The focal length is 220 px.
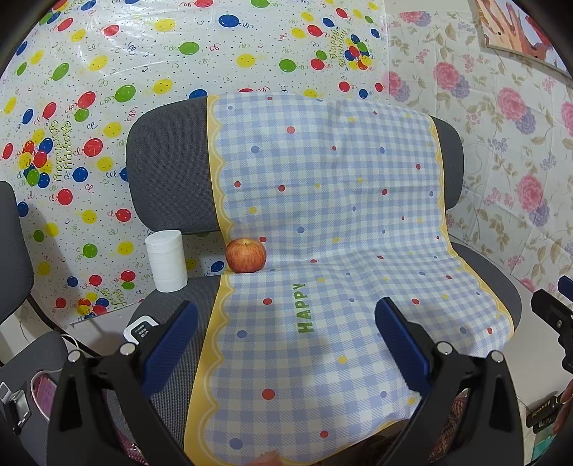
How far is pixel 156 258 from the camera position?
1.154ft

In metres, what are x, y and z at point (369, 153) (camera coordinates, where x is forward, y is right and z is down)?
(0.441, 0.187, -0.198)

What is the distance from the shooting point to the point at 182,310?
93 mm

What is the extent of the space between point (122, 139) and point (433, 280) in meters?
0.769

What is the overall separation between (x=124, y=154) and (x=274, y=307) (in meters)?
0.483

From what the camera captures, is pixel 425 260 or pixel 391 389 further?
pixel 425 260

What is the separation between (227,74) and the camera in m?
0.420

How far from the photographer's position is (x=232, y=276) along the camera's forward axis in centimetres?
42.2

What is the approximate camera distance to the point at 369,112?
42.4 cm

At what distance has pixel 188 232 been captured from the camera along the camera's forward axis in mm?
423

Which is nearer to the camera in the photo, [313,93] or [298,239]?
[298,239]

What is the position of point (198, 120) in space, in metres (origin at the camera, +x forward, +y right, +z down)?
(0.355, -0.168, -0.233)

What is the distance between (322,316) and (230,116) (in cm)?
39.5

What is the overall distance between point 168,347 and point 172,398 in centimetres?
22.3

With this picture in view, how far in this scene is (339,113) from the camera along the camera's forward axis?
41.1 cm

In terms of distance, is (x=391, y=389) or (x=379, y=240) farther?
(x=379, y=240)

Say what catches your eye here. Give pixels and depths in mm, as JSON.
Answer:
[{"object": "apple", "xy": [246, 256], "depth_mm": 419}, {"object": "white paper roll", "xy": [167, 260], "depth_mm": 360}]

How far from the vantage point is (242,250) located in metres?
0.420
